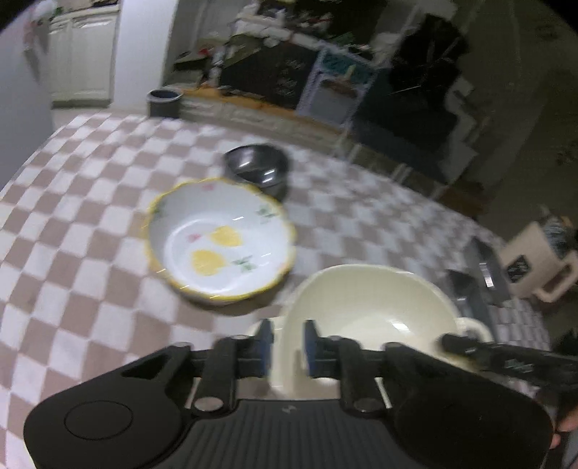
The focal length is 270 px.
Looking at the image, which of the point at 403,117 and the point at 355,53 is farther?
the point at 403,117

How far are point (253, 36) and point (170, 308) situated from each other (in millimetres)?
1850

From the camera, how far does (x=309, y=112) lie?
169.3 cm

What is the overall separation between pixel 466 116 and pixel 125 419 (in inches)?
93.17

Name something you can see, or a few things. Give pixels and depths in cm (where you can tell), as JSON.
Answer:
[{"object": "cream two-handled bowl", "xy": [369, 310], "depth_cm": 21.0}, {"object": "lemon-print bowl", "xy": [220, 245], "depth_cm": 27.8}, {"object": "round steel bowl", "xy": [257, 169], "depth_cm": 36.0}, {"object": "cream kettle", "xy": [535, 263]}]

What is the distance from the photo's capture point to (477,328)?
20.4 centimetres

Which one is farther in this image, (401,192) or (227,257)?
(401,192)

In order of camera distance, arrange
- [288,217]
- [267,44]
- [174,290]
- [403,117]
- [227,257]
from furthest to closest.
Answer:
1. [403,117]
2. [267,44]
3. [288,217]
4. [227,257]
5. [174,290]

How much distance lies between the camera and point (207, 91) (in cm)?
155.8

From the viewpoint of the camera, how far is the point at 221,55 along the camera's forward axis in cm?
144.5

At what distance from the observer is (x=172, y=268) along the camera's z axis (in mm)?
244

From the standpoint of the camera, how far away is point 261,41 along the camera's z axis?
4.293 feet

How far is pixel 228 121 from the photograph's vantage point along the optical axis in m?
1.721

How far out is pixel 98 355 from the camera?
17.8 centimetres

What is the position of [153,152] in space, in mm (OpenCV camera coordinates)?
(-197, -163, 337)

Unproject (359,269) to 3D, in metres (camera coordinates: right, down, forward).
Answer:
(0.054, 0.005, 0.202)

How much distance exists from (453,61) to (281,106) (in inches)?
51.29

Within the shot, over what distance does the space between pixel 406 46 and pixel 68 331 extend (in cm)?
198.9
